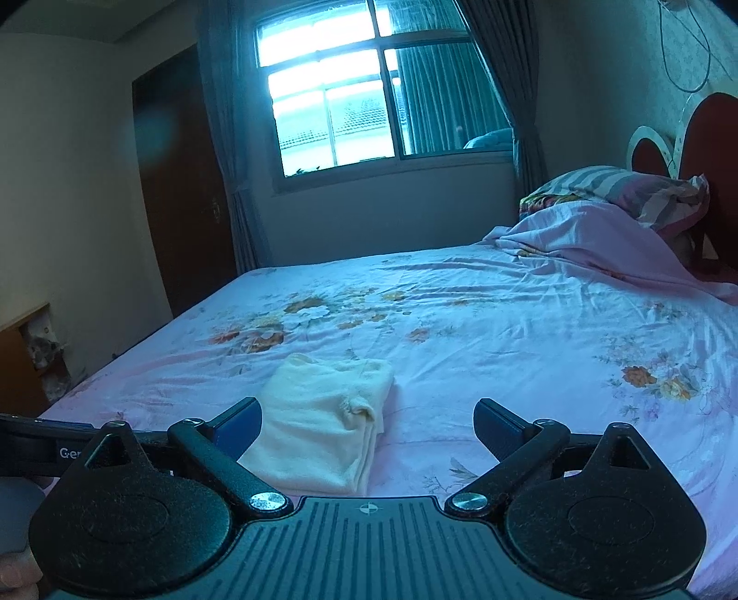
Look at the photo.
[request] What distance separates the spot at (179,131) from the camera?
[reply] 2.1 m
